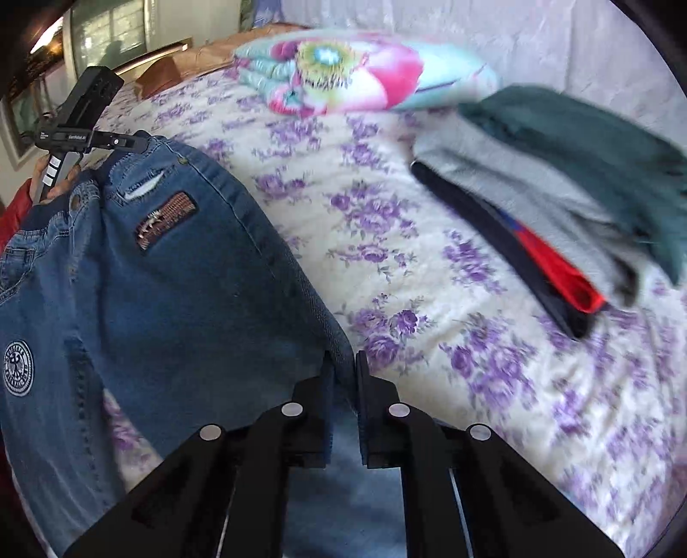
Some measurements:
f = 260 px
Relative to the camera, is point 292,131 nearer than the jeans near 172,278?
No

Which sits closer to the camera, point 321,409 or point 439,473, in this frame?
Pretty sure it's point 439,473.

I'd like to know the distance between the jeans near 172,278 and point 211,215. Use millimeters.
~59 mm

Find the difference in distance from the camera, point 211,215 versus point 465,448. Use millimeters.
116 mm more distance.

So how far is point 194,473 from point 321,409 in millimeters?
Roughly 45 mm in a straight line.

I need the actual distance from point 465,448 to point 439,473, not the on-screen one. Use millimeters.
It's about 17 mm.

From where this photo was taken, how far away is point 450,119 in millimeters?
Depth: 199 mm.

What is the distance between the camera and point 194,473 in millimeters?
That's 46 mm.

